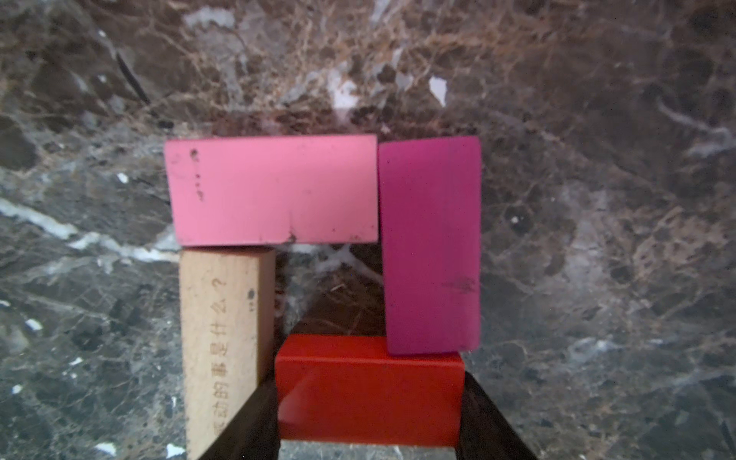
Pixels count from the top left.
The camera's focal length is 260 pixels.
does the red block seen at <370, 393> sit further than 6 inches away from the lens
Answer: No.
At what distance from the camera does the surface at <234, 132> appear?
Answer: Roughly 3.4 inches.
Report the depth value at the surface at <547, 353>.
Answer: The camera is 3.8 inches from the surface at <547, 353>.
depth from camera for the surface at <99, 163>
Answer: Its depth is about 3.5 inches.
